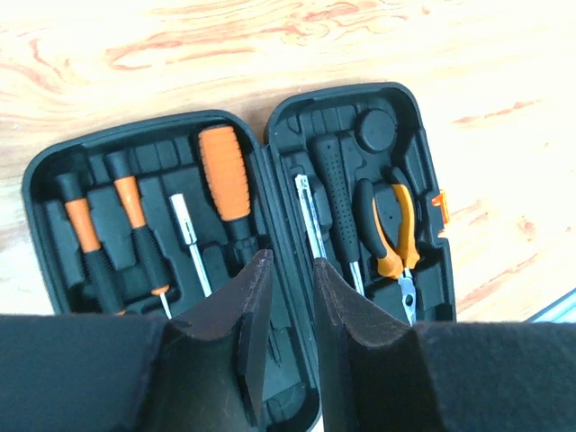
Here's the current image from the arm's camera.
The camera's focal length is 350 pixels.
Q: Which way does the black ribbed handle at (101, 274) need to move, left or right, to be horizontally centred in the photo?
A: right
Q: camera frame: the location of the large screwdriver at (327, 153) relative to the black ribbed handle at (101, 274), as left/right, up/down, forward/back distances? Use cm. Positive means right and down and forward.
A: 14, -9, 6
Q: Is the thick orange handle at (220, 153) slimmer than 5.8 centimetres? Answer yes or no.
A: Yes
